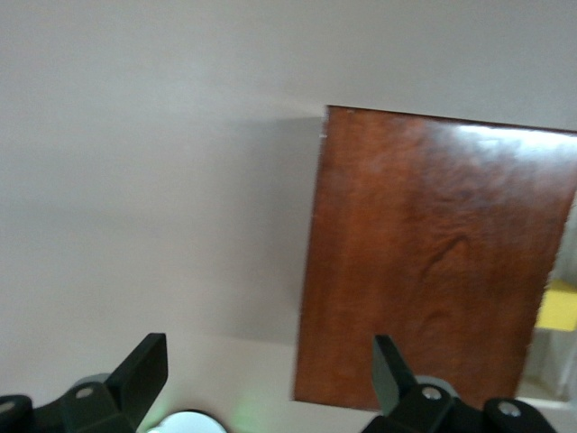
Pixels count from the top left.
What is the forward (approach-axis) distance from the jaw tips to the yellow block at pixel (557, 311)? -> Around 25 cm forward.
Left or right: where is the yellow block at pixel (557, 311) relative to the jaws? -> The answer is right.
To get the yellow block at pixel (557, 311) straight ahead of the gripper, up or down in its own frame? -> It's down in the gripper's frame.
